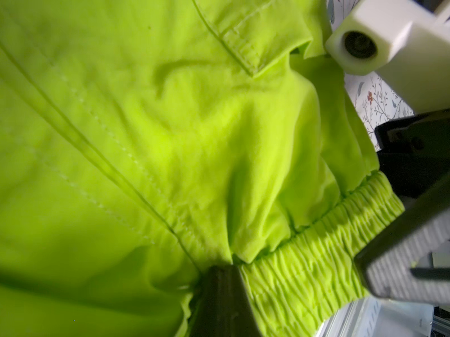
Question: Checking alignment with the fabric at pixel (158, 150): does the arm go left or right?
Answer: Left

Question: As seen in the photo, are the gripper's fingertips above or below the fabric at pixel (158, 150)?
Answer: Below

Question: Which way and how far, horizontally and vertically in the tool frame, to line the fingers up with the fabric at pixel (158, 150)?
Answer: Left 2.6 cm, then up 5.9 cm

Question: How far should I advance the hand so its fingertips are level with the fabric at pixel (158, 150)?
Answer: 1.1 cm

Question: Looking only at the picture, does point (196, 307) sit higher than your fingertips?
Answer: No

